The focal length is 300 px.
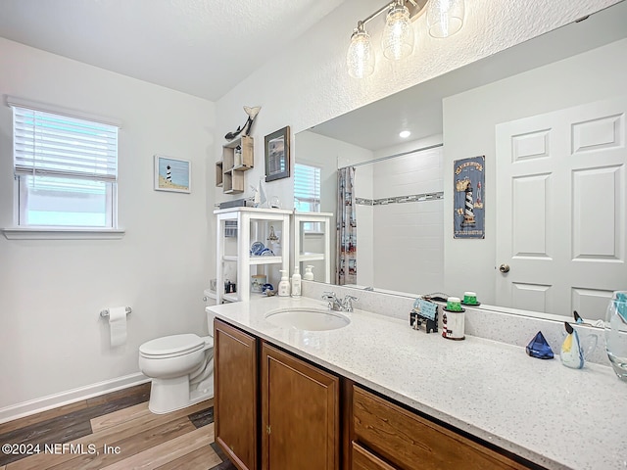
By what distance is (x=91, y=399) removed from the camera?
7.43ft

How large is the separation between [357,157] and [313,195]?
1.33 ft

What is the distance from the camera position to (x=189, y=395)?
219 cm

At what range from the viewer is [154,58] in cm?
221

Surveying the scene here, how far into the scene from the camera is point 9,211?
2029 millimetres

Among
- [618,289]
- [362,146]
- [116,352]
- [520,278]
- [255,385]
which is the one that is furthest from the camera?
[116,352]

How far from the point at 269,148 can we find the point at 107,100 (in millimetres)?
1395

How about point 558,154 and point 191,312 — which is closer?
point 558,154

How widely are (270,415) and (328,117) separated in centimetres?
155

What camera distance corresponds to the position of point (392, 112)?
146 cm

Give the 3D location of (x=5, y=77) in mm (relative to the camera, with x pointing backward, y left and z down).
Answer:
(-2023, 2076, -1059)

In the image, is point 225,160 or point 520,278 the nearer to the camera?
point 520,278

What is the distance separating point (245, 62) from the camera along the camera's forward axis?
228 cm

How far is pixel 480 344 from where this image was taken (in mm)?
1068

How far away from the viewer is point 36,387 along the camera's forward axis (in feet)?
6.91

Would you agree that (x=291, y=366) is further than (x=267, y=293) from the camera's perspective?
No

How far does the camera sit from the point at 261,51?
2.14 m

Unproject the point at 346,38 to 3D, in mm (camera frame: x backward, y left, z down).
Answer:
(-1661, -182, -1086)

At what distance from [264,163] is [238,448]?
1.80 metres

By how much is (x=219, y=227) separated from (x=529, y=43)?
6.08 ft

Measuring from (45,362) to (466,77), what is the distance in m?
3.10

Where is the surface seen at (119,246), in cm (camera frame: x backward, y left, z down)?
(-244, 158, 9)

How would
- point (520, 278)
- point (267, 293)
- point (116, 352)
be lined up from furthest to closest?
point (116, 352)
point (267, 293)
point (520, 278)
